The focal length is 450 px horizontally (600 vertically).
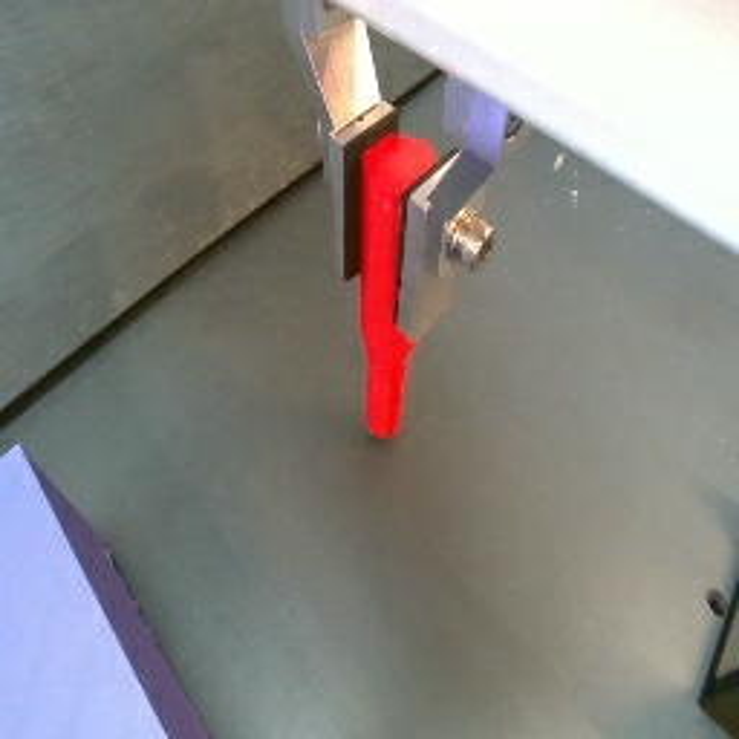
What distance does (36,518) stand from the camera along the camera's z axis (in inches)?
5.29

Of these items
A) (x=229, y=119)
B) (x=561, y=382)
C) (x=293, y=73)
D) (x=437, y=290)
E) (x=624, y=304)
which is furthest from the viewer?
(x=293, y=73)

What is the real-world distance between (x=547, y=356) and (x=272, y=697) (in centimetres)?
16.9

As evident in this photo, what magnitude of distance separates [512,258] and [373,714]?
0.194 metres

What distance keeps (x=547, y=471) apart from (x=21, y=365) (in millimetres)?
249

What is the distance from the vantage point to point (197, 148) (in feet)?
0.854

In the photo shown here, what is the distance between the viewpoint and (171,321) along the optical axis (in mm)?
247

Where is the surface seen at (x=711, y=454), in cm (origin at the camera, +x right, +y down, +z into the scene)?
(15.5, 2.7, 19.8)

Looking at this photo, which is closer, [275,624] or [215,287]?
[275,624]

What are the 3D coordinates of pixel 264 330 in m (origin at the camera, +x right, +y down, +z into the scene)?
(-0.052, -0.017, 0.242)

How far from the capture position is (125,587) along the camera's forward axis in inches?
6.71

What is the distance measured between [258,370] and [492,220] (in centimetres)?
15.8

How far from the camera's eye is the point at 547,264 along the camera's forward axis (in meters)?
0.259

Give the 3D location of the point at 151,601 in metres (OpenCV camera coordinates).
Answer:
(-0.082, 0.068, 0.176)

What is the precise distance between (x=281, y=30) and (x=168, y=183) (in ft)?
0.357

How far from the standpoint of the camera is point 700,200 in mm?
57

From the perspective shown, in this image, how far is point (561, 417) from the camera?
0.687ft

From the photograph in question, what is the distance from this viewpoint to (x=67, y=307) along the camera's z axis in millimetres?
226

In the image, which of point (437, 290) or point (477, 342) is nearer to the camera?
point (437, 290)

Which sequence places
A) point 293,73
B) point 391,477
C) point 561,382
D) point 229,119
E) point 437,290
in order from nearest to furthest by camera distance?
point 437,290 → point 391,477 → point 561,382 → point 229,119 → point 293,73

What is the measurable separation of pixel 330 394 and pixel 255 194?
11.9 centimetres

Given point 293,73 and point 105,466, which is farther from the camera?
point 293,73

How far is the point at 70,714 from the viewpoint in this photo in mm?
110
